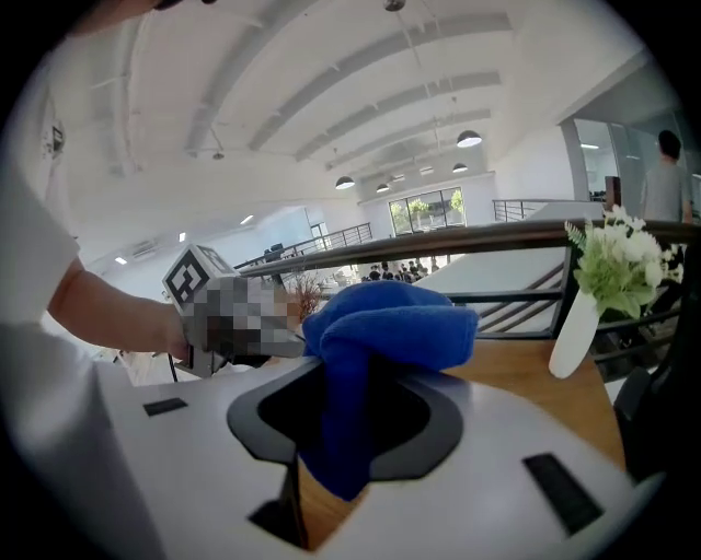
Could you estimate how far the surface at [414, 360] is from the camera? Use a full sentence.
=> The camera is separated from the surface at [414, 360] by 8.4 cm.
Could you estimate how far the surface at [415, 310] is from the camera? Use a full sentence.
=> The camera is separated from the surface at [415, 310] by 9.0 cm.
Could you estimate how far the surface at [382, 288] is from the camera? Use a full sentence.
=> The camera is separated from the surface at [382, 288] by 10.4 cm.
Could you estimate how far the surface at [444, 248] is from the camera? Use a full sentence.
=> The camera is separated from the surface at [444, 248] by 45.4 cm.
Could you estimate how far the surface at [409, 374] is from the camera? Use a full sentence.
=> The camera is separated from the surface at [409, 374] by 7.9 cm.
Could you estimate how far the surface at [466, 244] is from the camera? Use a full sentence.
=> The camera is separated from the surface at [466, 244] by 41.4 cm.
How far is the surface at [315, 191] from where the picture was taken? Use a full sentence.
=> In this image, the depth of the surface at [315, 191] is roughly 518.3 cm.
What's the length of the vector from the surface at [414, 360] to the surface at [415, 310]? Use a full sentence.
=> The real-world distance between the surface at [414, 360] and the surface at [415, 310] is approximately 2.9 cm.
